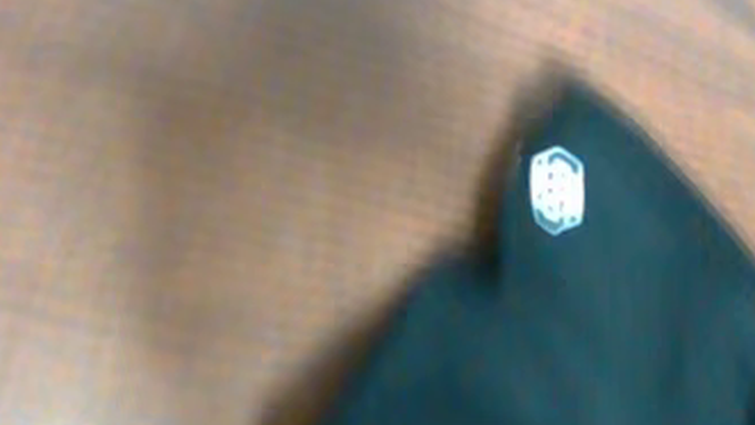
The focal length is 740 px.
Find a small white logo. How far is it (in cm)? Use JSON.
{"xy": [556, 169], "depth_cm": 24.8}
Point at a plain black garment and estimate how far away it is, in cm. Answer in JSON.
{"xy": [585, 357], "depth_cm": 24.2}
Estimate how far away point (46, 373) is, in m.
0.20
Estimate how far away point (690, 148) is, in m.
0.27
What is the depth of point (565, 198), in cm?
24.6
